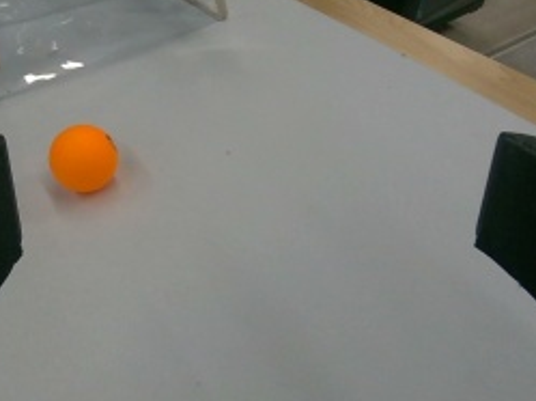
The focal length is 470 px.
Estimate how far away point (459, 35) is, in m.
1.845
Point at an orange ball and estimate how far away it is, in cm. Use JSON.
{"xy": [82, 149], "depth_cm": 26.4}
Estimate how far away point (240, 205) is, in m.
0.280
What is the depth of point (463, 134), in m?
0.329
